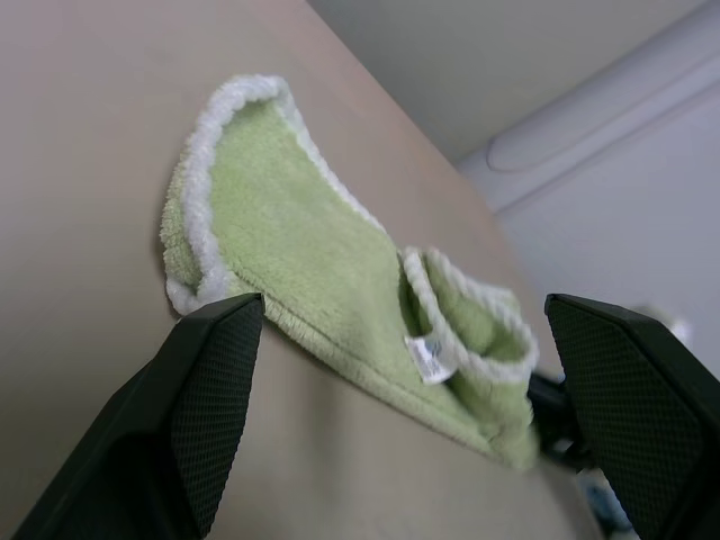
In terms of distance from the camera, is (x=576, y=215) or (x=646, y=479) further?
(x=576, y=215)

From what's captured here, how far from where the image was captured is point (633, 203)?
83.9 cm

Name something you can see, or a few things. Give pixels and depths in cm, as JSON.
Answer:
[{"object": "towel", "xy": [293, 259], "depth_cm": 19.0}]

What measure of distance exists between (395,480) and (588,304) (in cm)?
14.3

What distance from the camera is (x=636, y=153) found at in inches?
33.46

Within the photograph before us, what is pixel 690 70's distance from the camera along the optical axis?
0.82 m

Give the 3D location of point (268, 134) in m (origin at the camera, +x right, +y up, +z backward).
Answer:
(-0.047, 0.070, -0.227)

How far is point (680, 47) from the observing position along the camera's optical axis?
2.743 ft

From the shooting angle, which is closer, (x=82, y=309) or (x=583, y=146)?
(x=82, y=309)

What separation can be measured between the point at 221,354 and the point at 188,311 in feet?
0.23

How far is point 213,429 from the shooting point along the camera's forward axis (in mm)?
73

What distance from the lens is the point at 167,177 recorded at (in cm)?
16.9

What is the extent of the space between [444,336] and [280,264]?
10.7 centimetres

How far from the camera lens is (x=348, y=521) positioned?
0.17 meters

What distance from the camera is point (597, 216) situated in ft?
2.83

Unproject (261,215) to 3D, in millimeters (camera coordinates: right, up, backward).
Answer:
(-42, 24, -188)

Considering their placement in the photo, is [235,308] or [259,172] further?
[259,172]
